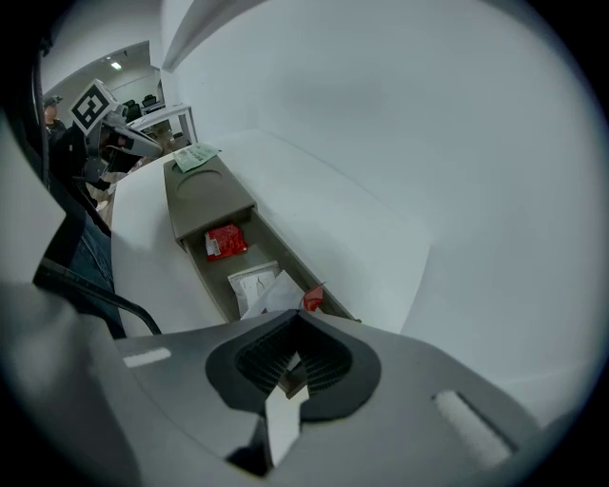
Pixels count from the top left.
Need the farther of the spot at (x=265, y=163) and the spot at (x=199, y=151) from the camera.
spot at (x=265, y=163)

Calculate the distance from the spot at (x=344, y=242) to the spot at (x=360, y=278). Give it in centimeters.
7.4

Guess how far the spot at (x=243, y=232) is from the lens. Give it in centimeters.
22.7

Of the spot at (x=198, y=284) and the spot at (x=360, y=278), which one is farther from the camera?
spot at (x=360, y=278)

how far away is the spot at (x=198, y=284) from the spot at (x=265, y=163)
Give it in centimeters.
35.2

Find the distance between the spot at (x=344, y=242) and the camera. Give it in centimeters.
27.0

